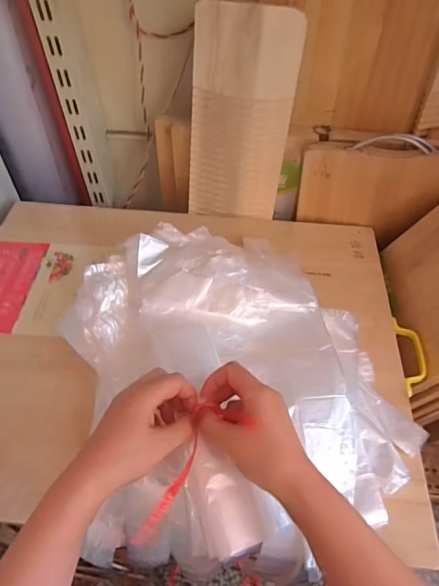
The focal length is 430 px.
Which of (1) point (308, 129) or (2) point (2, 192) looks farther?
(2) point (2, 192)

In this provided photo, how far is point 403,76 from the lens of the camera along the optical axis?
25.76 inches

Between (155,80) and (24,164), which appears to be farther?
(24,164)

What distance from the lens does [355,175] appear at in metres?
0.682

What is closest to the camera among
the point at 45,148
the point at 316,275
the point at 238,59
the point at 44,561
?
the point at 44,561

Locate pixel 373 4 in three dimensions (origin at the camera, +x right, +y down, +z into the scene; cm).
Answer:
(22.1, -41.2, 58.0)

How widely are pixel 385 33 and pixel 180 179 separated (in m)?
0.403

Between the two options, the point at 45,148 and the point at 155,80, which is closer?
the point at 155,80

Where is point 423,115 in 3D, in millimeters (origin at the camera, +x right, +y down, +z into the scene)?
(333, -290, 671)

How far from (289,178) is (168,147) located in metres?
0.224

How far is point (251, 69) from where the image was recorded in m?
0.606

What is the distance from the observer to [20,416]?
0.548 m

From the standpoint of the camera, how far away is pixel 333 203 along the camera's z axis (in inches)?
28.92

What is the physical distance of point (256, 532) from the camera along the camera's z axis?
408 millimetres

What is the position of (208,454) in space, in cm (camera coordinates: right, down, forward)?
(-1.0, 15.6, 42.5)

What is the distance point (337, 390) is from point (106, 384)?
0.282 meters

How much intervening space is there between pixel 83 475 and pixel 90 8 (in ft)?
2.278

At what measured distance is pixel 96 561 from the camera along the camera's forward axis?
1.486 feet

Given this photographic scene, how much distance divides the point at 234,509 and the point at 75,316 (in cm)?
30.4

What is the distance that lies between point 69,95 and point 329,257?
20.24 inches

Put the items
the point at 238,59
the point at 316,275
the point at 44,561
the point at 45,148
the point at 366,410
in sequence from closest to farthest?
the point at 44,561 → the point at 366,410 → the point at 238,59 → the point at 316,275 → the point at 45,148

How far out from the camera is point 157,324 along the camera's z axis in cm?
54.2

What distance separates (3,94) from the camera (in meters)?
0.710
